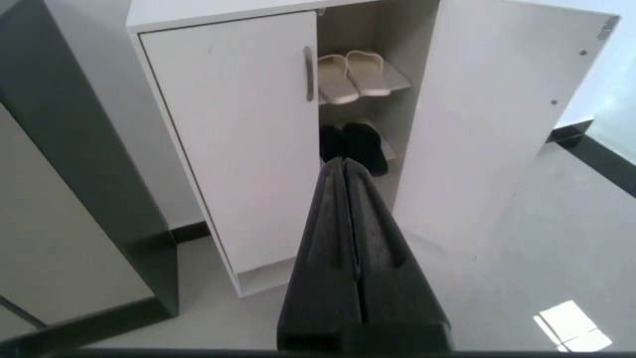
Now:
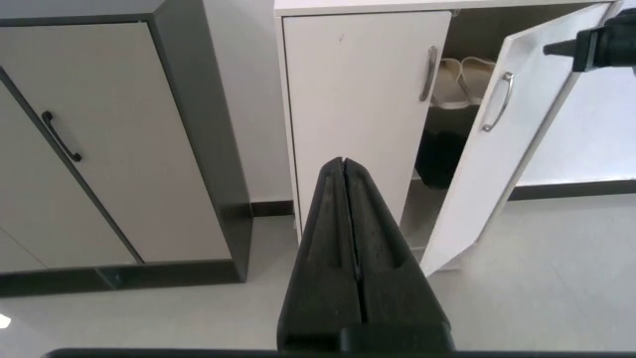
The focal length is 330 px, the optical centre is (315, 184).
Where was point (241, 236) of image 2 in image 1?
[164, 268]
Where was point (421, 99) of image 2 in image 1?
[309, 99]
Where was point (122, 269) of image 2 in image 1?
[22, 341]
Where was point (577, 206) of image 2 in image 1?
hidden
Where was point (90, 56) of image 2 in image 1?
out of view
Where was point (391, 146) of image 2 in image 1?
[291, 150]
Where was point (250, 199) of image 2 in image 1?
[169, 226]
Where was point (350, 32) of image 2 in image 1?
[217, 42]
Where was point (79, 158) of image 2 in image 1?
out of view
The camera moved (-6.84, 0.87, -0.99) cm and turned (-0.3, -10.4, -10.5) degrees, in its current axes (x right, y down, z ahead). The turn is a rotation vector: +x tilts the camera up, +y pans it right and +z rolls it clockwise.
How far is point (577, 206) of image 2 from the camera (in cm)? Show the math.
In image 1: hidden, so can't triangulate
Depth ≈ 125.3 cm
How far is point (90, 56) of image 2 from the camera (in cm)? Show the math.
In image 1: out of view, so can't triangulate
Depth ≈ 51.5 cm
